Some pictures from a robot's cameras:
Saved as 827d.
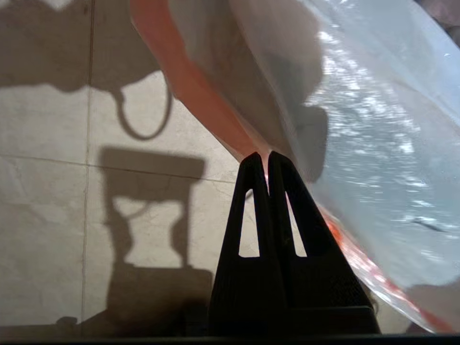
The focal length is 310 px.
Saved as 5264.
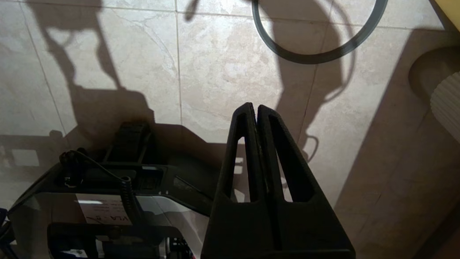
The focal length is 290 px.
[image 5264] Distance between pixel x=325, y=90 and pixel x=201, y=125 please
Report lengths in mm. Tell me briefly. Roughly 310 millimeters.
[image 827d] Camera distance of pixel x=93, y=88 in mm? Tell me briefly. Around 390 millimeters.
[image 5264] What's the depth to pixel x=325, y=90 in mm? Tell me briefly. Maybe 654 millimeters.
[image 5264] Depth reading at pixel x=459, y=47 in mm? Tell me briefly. Roughly 569 millimeters from the viewpoint.
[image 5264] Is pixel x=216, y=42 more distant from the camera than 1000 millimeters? no
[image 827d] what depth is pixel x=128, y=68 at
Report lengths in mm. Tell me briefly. Approximately 386 millimeters.
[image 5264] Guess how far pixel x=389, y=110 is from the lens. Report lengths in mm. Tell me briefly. Depth: 683 millimeters.
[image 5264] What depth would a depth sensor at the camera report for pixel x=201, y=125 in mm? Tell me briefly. About 723 millimeters.
